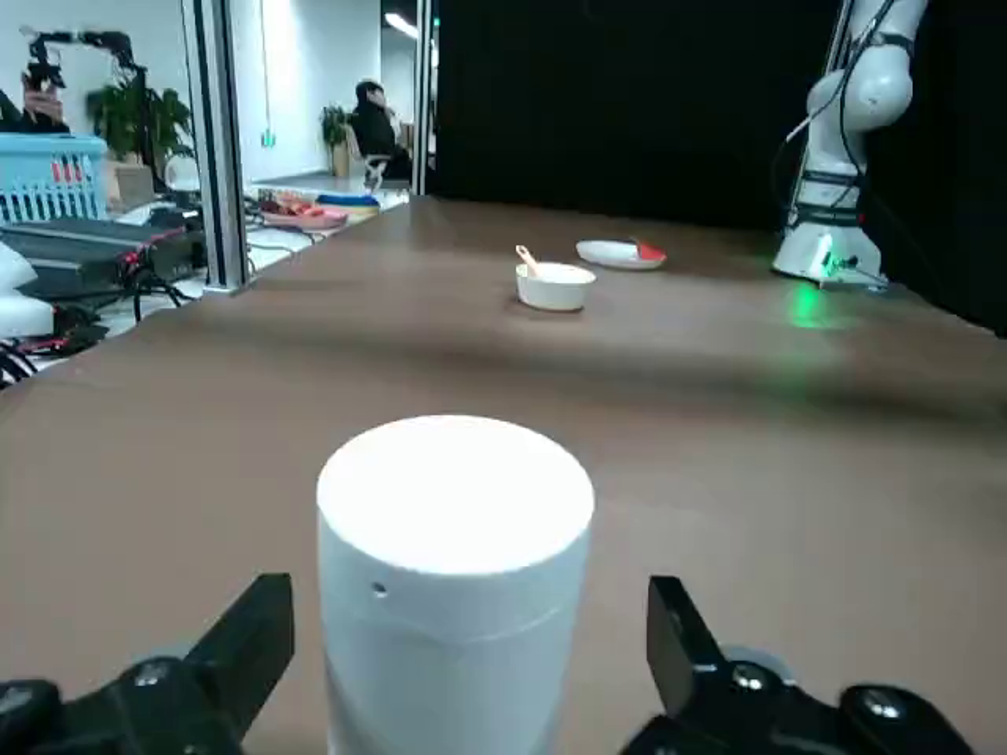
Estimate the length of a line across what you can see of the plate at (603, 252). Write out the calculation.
Real size ≈ 17.9 cm
Opposite edges: (577, 250), (666, 259)
Size in pixels = sqrt((666 - 577)^2 + (259 - 250)^2) = 89 px
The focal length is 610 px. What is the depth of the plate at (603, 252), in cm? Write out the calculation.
Depth = focal length * real size / size in pixels = 610 * 17.9 / 89 = 122.7 cm
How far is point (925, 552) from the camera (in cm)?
41.6
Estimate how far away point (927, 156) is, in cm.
118.9
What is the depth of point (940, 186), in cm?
115.2
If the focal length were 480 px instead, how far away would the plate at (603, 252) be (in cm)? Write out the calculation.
Depth = focal length * real size / size in pixels = 480 * 17.9 / 89 = 96.5 cm
